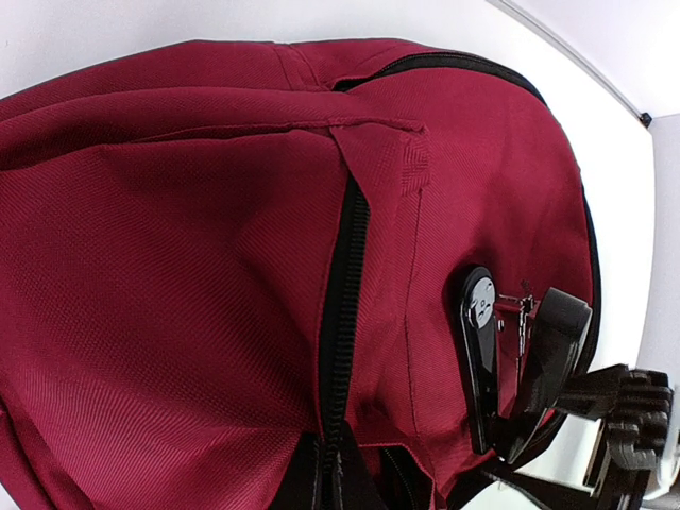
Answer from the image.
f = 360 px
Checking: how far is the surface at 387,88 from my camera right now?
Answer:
From the lens, the surface at 387,88 is about 6.7 in away.
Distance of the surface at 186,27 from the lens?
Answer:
From the lens, the surface at 186,27 is about 8.2 in away.
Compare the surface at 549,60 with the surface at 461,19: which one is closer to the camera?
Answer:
Out of the surface at 549,60 and the surface at 461,19, closest to the camera is the surface at 461,19.
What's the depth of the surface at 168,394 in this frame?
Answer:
Measured from the camera, the surface at 168,394 is 4.4 in away.
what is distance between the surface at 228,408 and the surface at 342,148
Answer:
The distance of the surface at 228,408 from the surface at 342,148 is about 4.4 in.
